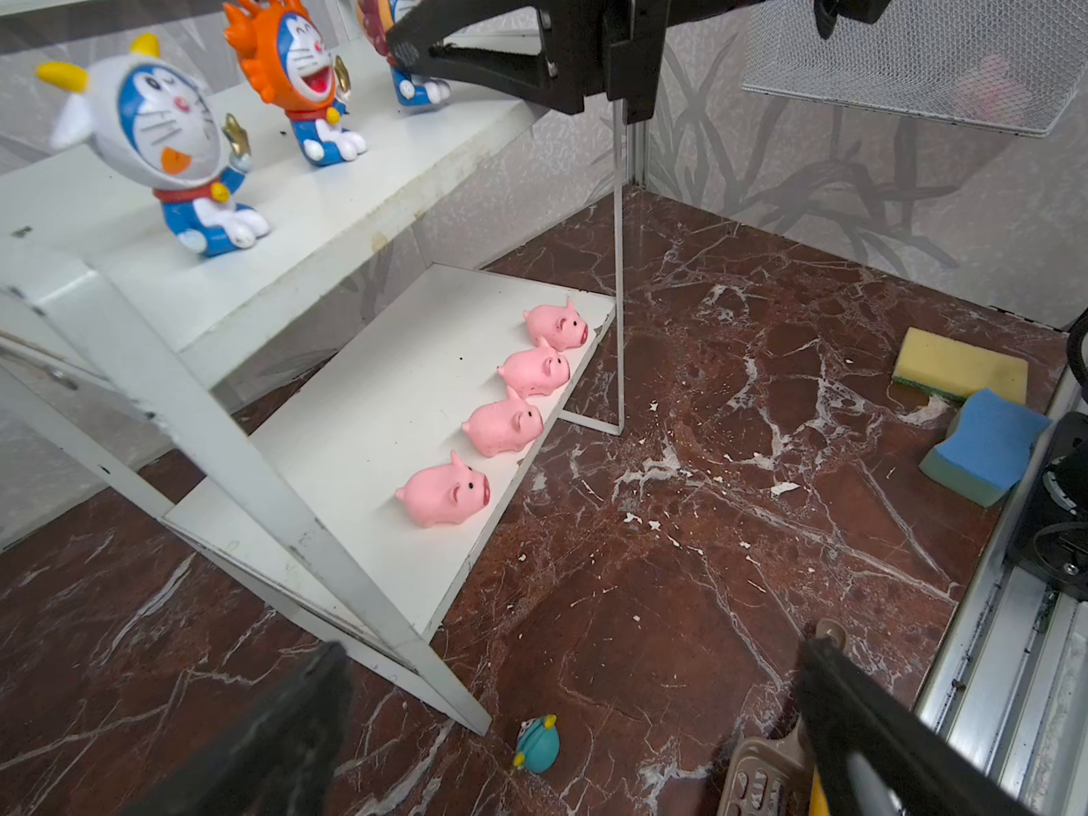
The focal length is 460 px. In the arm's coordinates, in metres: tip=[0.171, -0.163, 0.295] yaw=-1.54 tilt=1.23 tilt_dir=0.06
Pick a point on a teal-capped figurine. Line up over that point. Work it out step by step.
Teal-capped figurine: at (538, 738)
Spot straight below the gripper: (609, 813)
Offset right in the picture ≈ -0.043 m
Offset up in the picture ≈ 0.033 m
Picture right, in the arm's axes = (cos(yaw), sin(yaw)) = (cos(-1.54), sin(-1.54)) = (0.031, -1.000)
Picture up, in the arm's axes = (-sin(yaw), cos(yaw)) = (1.000, 0.031)
Move = offset right * picture right + offset up * picture up = -0.043 * (0.031, -1.000) + 0.033 * (1.000, 0.031) = (0.032, 0.044) m
New position = tip + move = (0.171, -0.163) + (0.032, 0.044) = (0.203, -0.119) m
Distance to move = sqrt(0.032^2 + 0.044^2) = 0.054 m
Lined up to begin with (within 0.02 m)? 0.054 >= 0.02, so no
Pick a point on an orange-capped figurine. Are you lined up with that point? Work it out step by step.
Orange-capped figurine: at (271, 32)
Spot straight below the gripper: (609, 813)
Offset right in the picture ≈ -0.086 m
Offset up in the picture ≈ 0.151 m
Picture right, in the arm's axes = (cos(yaw), sin(yaw)) = (cos(-1.54), sin(-1.54)) = (0.031, -1.000)
Picture up, in the arm's axes = (-sin(yaw), cos(yaw)) = (1.000, 0.031)
Move = offset right * picture right + offset up * picture up = -0.086 * (0.031, -1.000) + 0.151 * (1.000, 0.031) = (0.148, 0.091) m
New position = tip + move = (0.171, -0.163) + (0.148, 0.091) = (0.319, -0.072) m
Distance to move = sqrt(0.148^2 + 0.091^2) = 0.174 m
Lined up (within 0.02 m)? 0.174 >= 0.02, so no
